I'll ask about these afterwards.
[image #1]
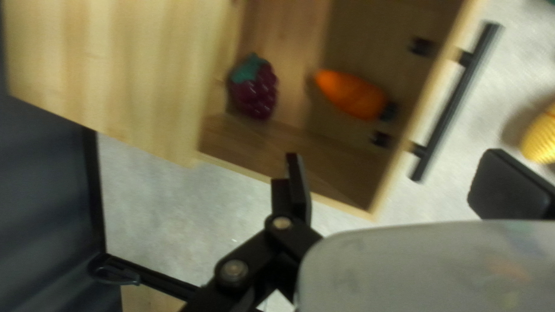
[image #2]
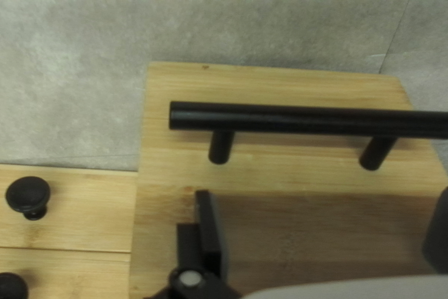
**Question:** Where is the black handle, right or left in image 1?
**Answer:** right

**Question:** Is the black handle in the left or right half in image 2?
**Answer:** left

